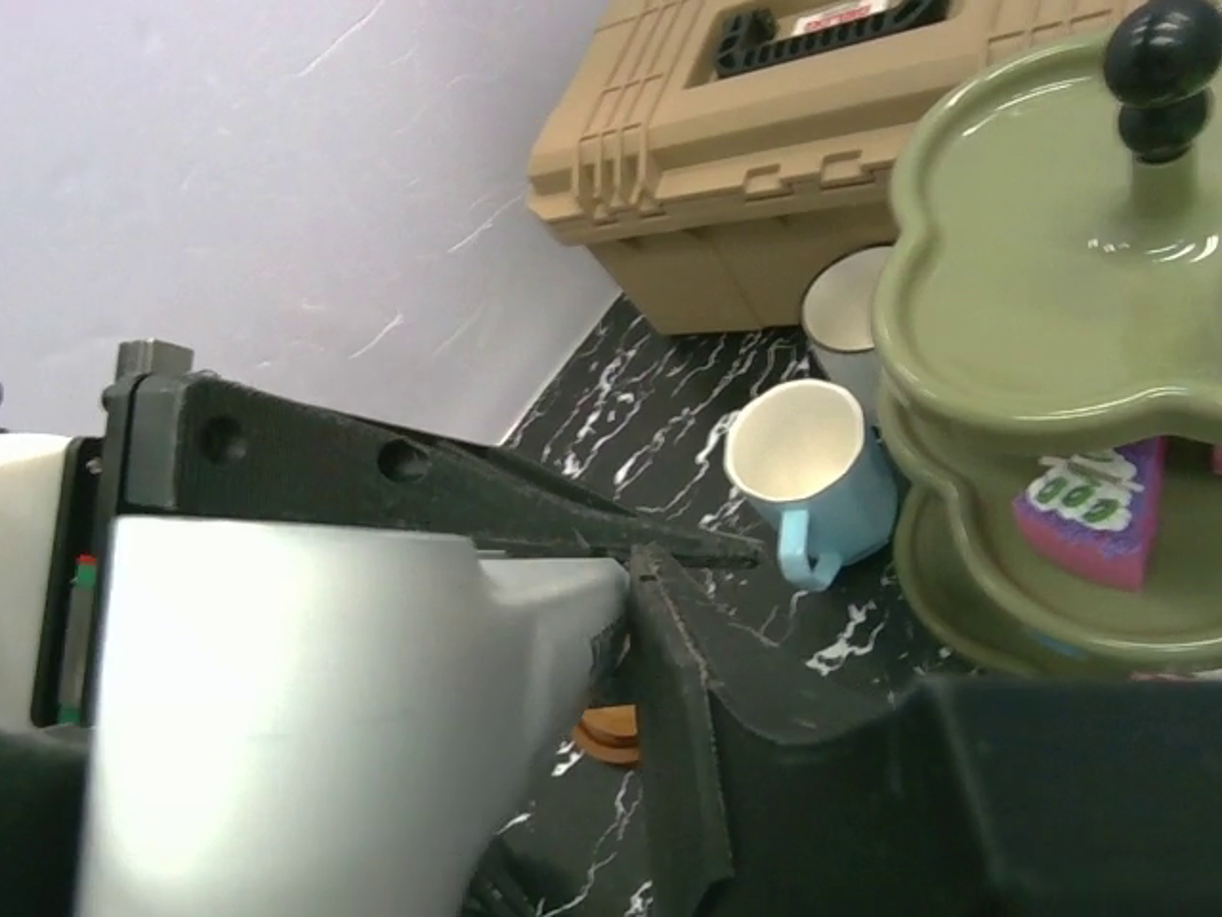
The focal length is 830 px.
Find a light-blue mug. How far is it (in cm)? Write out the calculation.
Pixel: (808, 463)
Edges: (767, 393), (861, 559)
Size in pixels = sqrt((861 - 767)^2 + (559 - 393)^2) = 191 px
Actual size ≈ 11.7 cm
Depth = focal length * actual size / size in pixels = 830 * 11.7 / 191 = 50.8 cm
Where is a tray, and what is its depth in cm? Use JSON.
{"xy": [1083, 323], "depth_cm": 27.1}
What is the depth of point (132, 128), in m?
0.56
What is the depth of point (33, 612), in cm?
12.7
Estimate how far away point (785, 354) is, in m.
0.66
